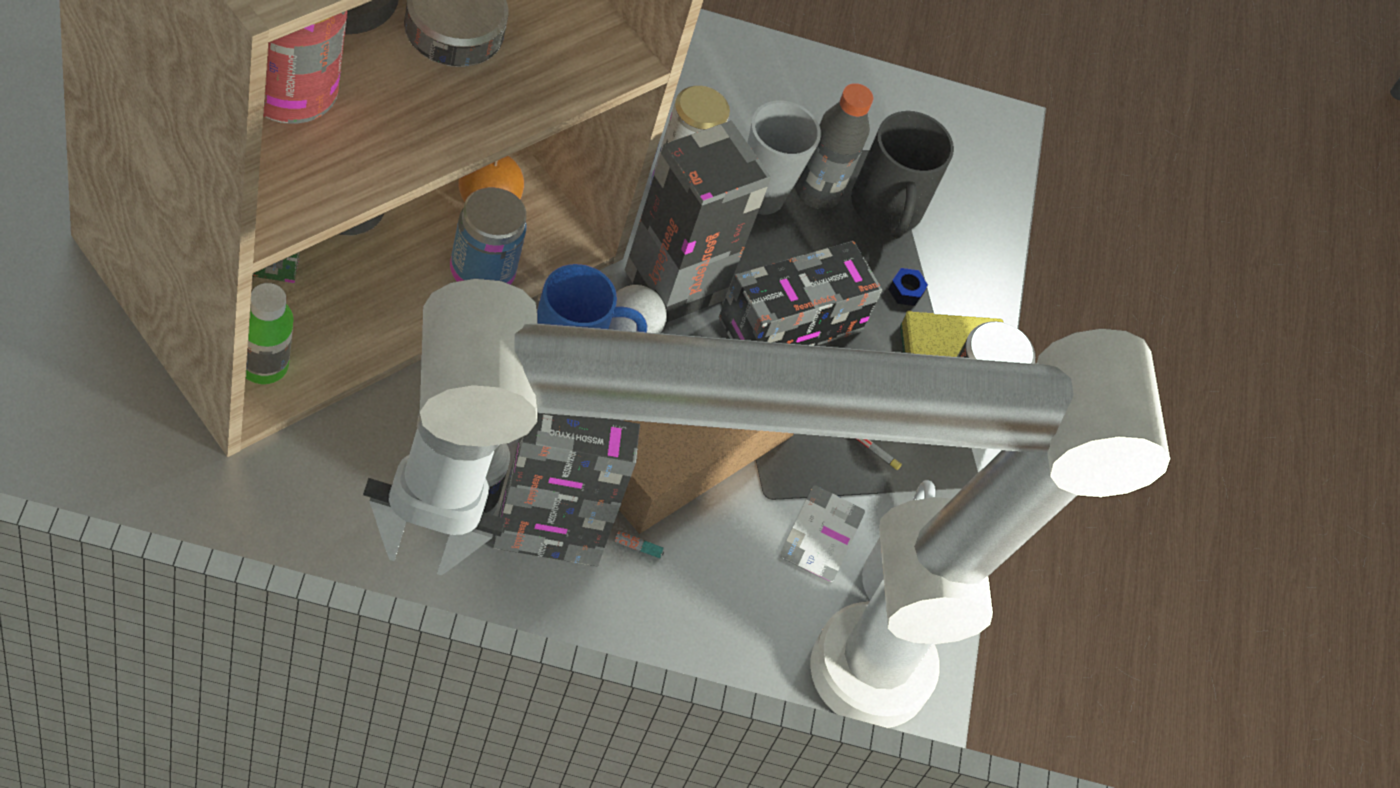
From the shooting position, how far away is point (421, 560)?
6.332 feet

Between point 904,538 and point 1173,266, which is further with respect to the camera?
point 1173,266

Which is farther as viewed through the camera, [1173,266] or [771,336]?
[1173,266]

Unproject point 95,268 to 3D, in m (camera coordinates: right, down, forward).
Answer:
(-0.550, -0.114, 2.015)

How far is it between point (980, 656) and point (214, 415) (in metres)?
1.266

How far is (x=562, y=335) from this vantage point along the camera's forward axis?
1.583 m

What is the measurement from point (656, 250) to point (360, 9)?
0.378 meters

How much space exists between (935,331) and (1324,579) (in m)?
1.137

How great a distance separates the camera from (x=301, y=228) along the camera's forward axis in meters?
1.740

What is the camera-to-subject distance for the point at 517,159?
2169mm

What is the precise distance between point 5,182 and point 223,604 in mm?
727

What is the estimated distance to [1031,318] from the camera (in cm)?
317.4

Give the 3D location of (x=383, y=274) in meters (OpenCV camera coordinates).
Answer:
(-0.295, -0.111, 2.064)

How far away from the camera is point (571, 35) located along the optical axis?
1.904 meters

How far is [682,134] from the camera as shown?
2097 millimetres

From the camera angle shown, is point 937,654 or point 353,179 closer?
point 353,179

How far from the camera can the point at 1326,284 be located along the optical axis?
332.6 cm
